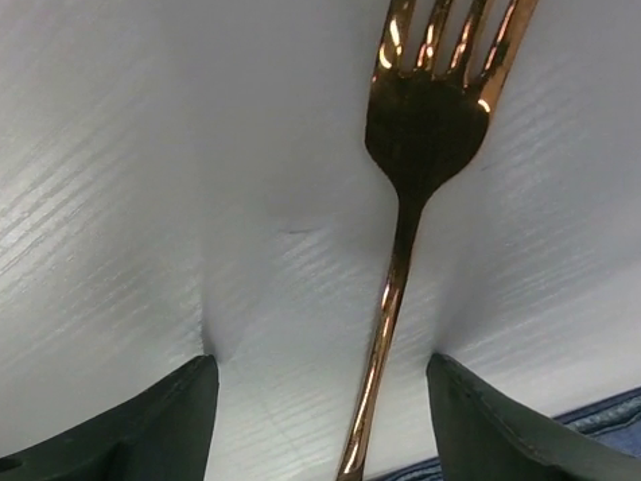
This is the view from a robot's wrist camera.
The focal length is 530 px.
* **gripper tip distance to the gold fork:** 7.9 centimetres
